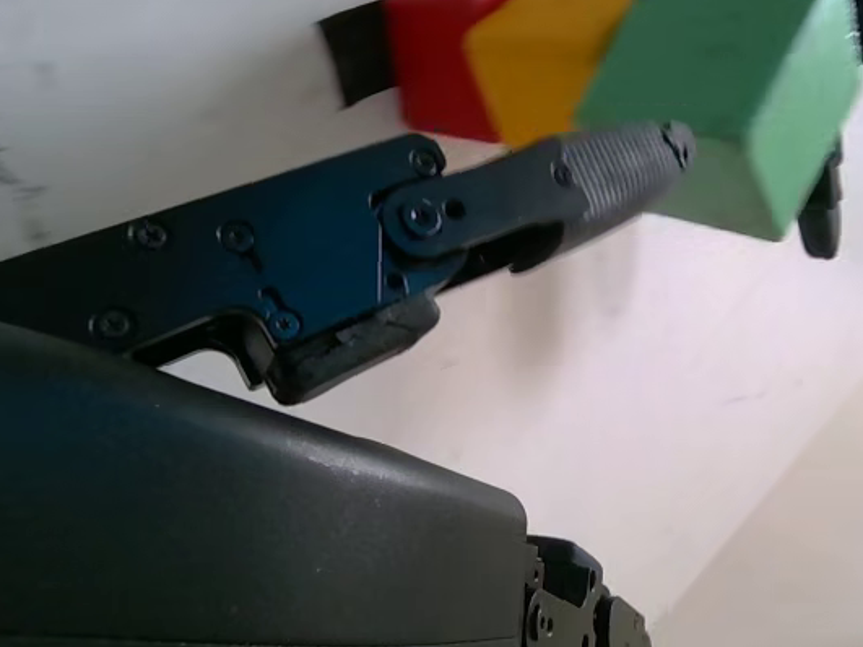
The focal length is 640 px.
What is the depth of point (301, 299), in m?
0.081
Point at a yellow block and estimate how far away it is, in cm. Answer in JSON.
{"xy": [537, 51], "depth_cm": 17.4}
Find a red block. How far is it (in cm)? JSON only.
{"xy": [429, 18], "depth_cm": 20.6}
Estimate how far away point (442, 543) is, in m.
0.081
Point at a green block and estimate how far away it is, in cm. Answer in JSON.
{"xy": [737, 47], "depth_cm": 13.8}
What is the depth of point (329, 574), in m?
0.068
